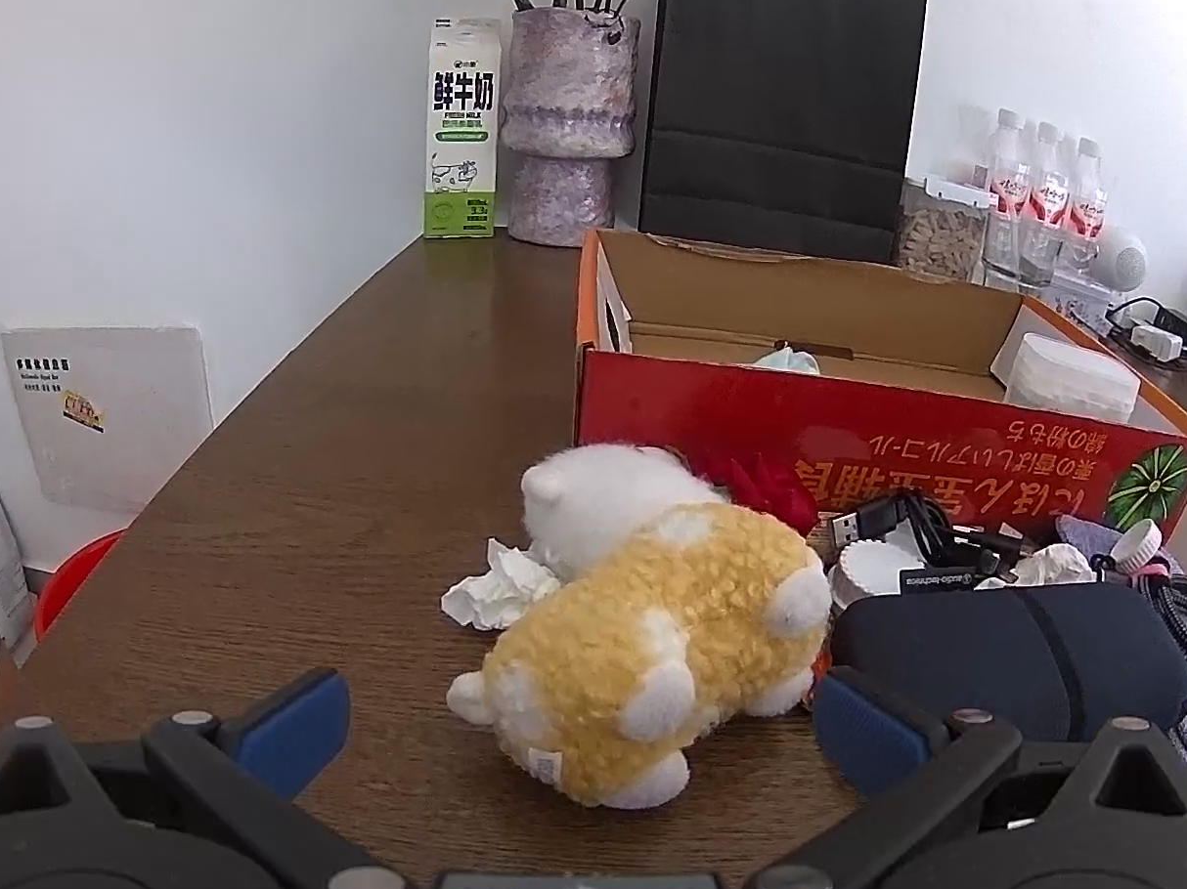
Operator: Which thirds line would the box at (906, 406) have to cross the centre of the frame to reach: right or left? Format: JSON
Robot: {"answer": "left"}
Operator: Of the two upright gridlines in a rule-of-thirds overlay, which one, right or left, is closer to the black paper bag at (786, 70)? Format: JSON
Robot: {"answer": "right"}
